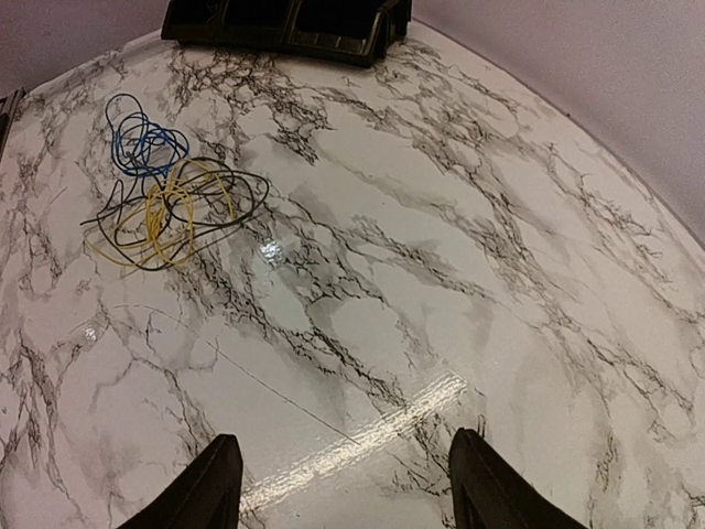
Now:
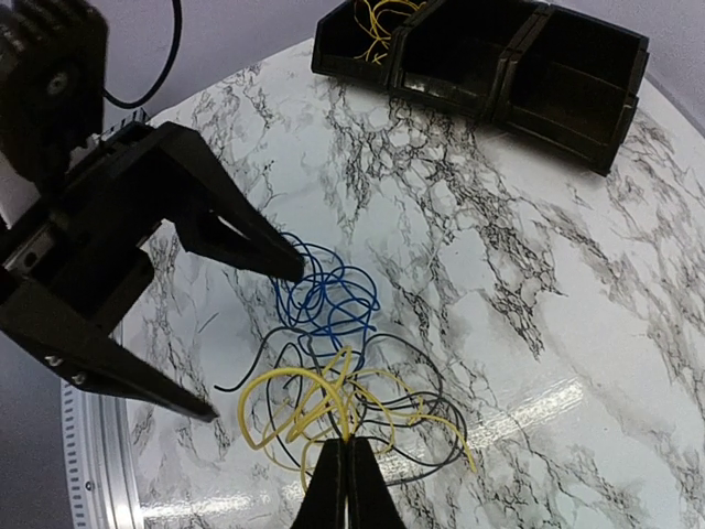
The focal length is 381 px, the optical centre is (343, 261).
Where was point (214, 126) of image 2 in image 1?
[81, 85]
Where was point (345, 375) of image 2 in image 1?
[158, 197]
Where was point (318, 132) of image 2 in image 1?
[160, 75]
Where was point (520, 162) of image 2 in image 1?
[306, 70]
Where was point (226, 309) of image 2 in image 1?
[74, 183]
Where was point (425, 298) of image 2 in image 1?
[224, 143]
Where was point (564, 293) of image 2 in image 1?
[334, 128]
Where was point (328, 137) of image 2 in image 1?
[167, 76]
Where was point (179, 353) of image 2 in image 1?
[31, 222]
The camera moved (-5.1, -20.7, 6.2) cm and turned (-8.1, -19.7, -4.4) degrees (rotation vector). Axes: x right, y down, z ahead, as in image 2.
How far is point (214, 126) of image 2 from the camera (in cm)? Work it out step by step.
In image 1: (81, 85)
Lens distortion: too large to triangulate
Estimated depth ≈ 49.4 cm
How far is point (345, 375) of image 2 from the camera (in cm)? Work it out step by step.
In image 1: (158, 197)
Lens distortion: too large to triangulate
Estimated depth ≈ 29.1 cm
